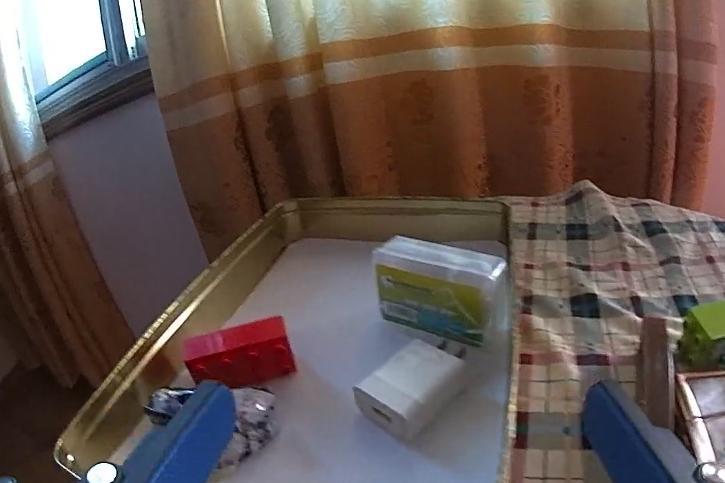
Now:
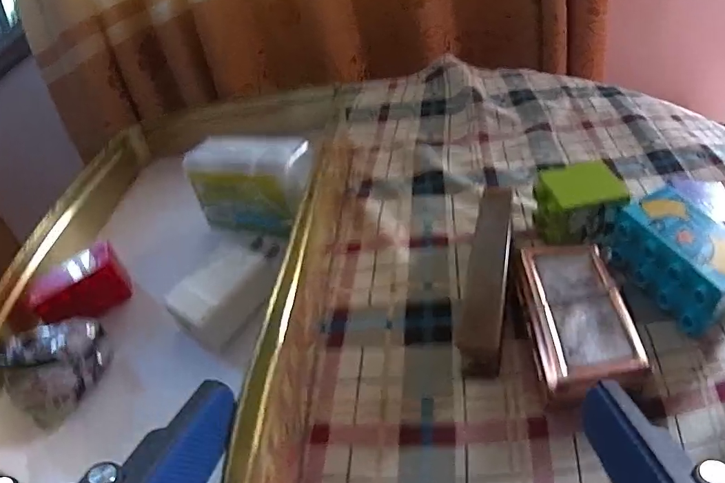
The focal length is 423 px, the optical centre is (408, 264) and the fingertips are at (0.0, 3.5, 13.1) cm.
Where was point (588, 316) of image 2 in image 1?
out of view
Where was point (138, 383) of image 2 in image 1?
[316, 459]
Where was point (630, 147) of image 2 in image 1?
out of view
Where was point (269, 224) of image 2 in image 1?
[455, 329]
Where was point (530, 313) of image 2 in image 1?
[688, 426]
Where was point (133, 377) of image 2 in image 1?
[307, 452]
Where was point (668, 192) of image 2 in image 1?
out of view
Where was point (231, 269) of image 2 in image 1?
[430, 367]
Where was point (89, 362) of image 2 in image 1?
[259, 432]
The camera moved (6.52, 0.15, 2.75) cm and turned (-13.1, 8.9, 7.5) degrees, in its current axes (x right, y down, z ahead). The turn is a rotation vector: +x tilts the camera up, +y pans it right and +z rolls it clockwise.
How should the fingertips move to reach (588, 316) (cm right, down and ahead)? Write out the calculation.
Match in image 1: out of view, so can't triangulate
Estimated depth ≈ 15.4 cm
Right of the camera ≈ 7.0 cm
Down from the camera ≈ 2.1 cm
Offset = (right, down, depth) - fingertips = (7.0, 2.1, 15.4) - (0.0, 3.5, 13.1) = (7.0, -1.4, 2.3) cm
Between the fingers? no
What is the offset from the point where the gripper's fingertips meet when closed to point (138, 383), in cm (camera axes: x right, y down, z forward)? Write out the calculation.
Match in image 1: (316, 459)
Lens distortion: too large to triangulate
Estimated depth ≈ 16.9 cm
Right of the camera ≈ -13.1 cm
Down from the camera ≈ 5.8 cm
Offset = (right, down, depth) - fingertips = (-13.1, 5.8, 16.9) - (0.0, 3.5, 13.1) = (-13.1, 2.3, 3.8) cm
Between the fingers? no
